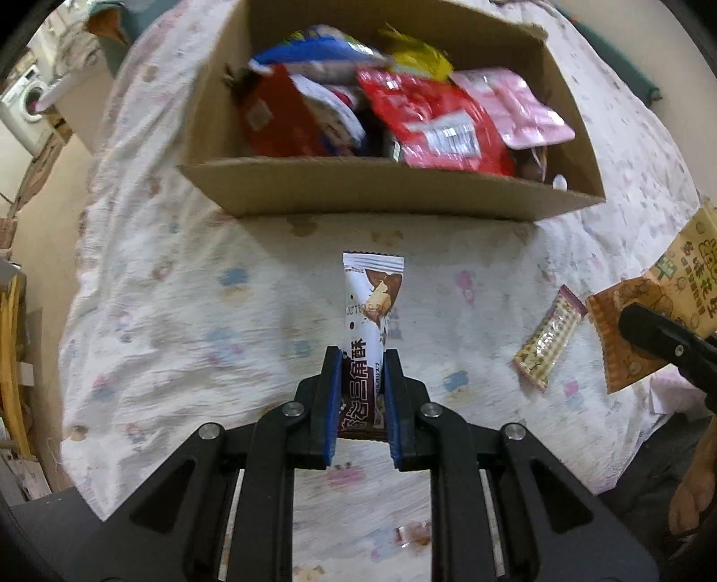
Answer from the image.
Give the depth of the cardboard box at 384,190 relative to the camera. Answer in centimeters. Format: JSON
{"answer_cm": 15.3}
Give the depth of the spot at pixel 285,394 relative to the camera. Answer in centimeters. Format: JSON
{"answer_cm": 15.5}
Give the depth of the spot at pixel 395,216 relative to the camera. Answer in centimeters. Format: JSON
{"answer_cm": 20.2}
Give the depth of the spot at pixel 546,196 relative to the camera. Answer in centimeters. Format: JSON
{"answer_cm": 14.6}
Give the depth of the spot at pixel 508,235 relative to the camera. Answer in centimeters. Format: JSON
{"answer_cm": 21.1}
Give the depth of the spot at pixel 386,477 relative to the camera. Answer in centimeters. Format: JSON
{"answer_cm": 14.3}
What is the range offset of the spot at pixel 550,260 behind the spot at pixel 298,287 in centimeters? Format: JSON
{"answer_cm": 3.3}
